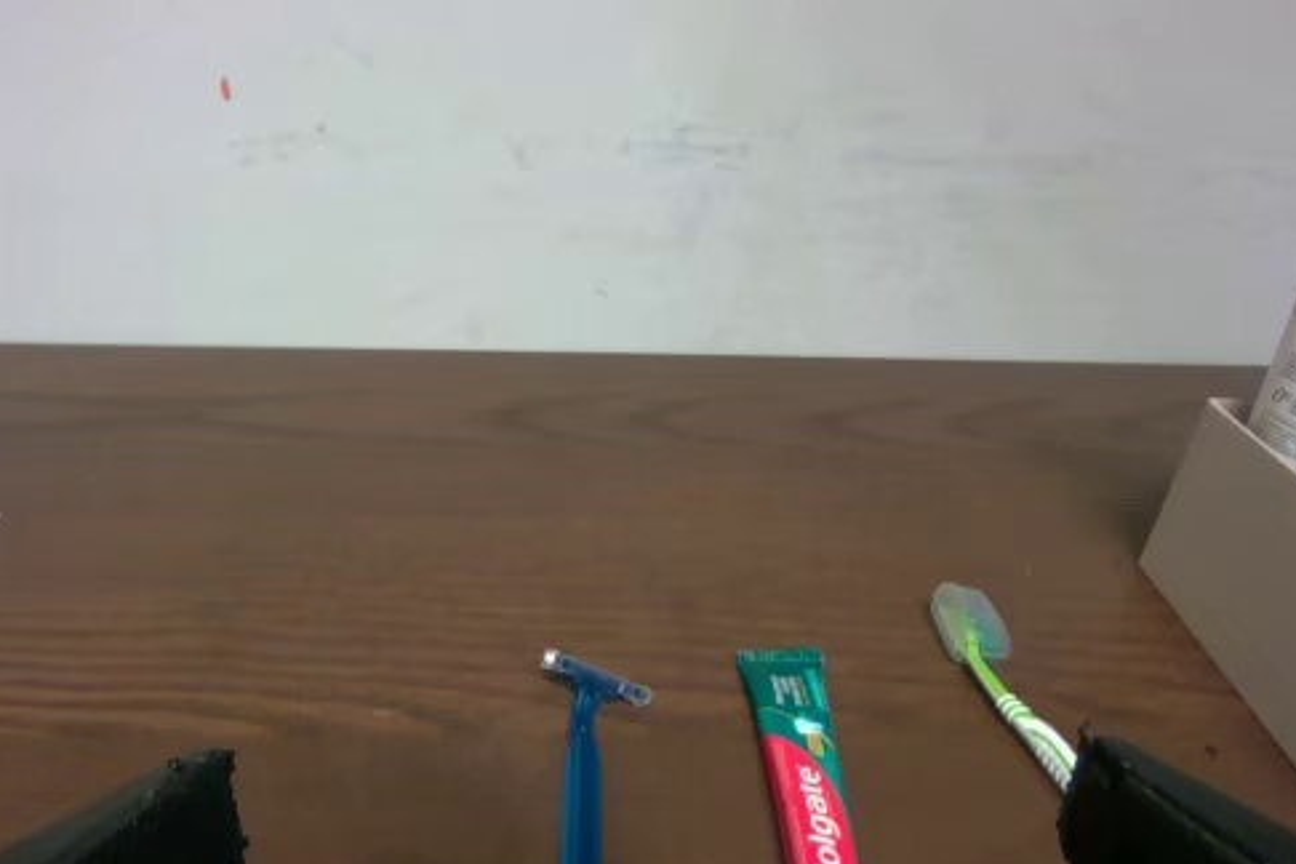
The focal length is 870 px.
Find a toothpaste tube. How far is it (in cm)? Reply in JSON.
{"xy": [780, 670], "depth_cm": 34.1}
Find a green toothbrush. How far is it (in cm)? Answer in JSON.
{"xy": [969, 625], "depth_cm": 36.6}
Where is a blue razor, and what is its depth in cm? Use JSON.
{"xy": [604, 689], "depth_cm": 33.8}
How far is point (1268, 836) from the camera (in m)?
0.069
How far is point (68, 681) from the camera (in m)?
0.332
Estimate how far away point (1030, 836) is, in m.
0.291
